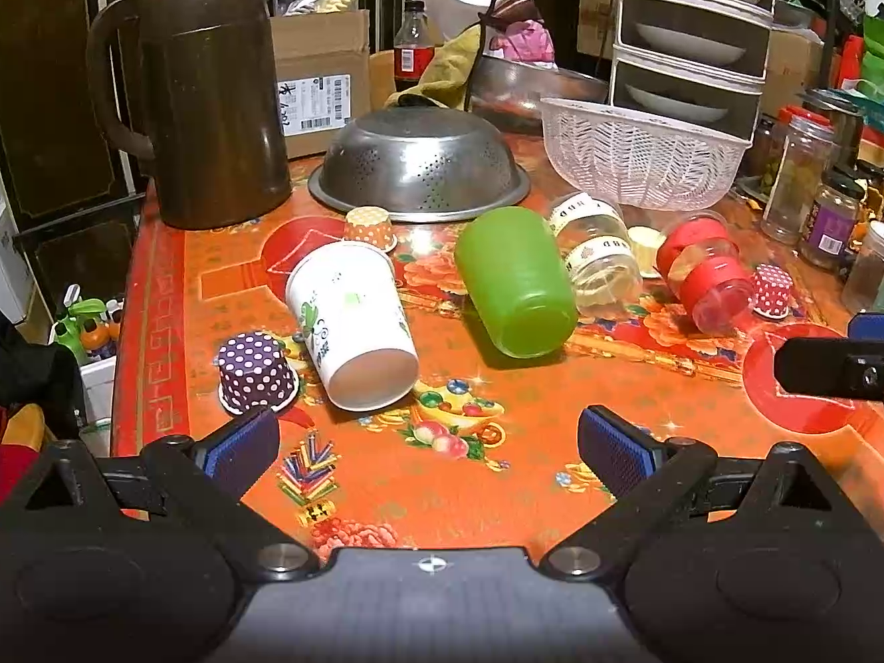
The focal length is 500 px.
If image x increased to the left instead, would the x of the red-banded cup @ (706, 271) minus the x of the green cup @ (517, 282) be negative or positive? Negative.
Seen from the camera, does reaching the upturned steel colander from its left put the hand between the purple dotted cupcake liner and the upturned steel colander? Yes.
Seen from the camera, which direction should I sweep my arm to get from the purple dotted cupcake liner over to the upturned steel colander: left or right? Right.
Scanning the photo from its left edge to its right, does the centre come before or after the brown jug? After.
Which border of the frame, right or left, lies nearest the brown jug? Left.
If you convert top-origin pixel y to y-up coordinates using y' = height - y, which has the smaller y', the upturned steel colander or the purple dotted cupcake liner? The purple dotted cupcake liner.
